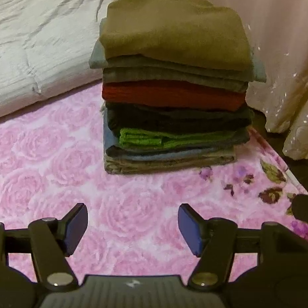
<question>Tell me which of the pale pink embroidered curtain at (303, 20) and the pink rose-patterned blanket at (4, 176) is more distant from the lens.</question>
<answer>The pale pink embroidered curtain</answer>
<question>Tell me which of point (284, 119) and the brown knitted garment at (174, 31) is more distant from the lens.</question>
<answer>Point (284, 119)</answer>
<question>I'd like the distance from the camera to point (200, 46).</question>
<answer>34.7 cm</answer>
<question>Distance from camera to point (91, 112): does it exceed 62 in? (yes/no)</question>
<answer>No</answer>
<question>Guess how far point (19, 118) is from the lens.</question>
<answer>66.1 cm</answer>
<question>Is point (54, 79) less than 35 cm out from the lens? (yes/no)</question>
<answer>No</answer>
